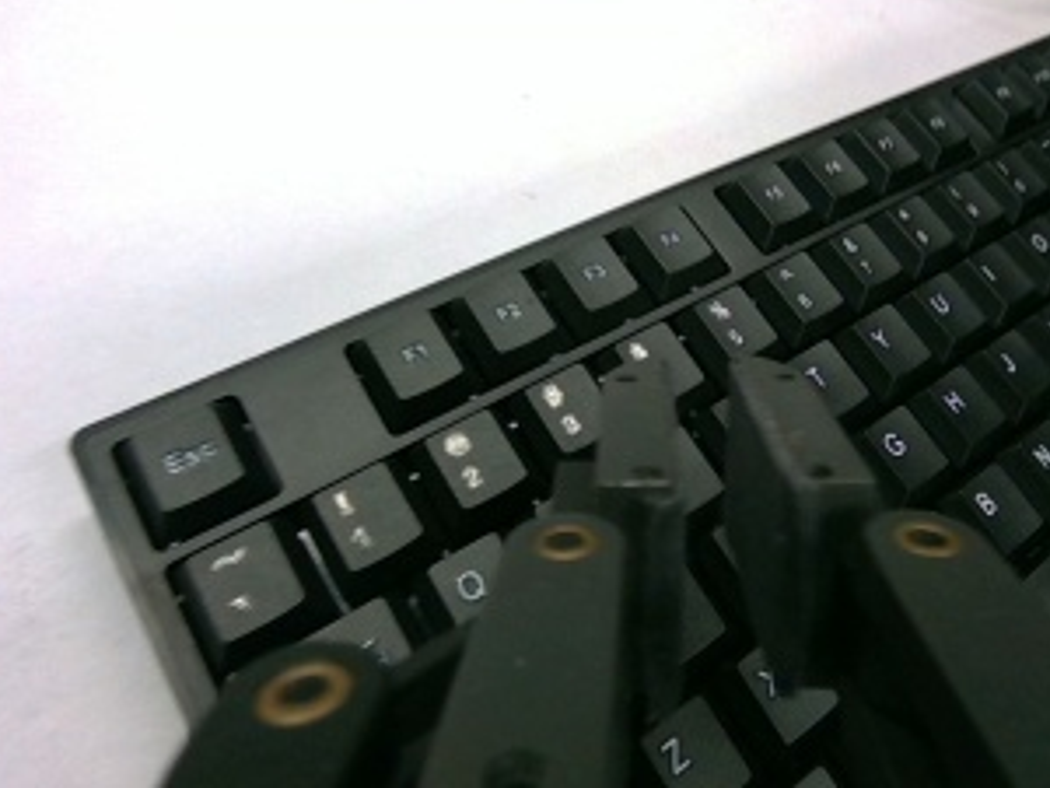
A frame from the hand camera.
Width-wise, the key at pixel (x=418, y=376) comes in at 0.016 meters.
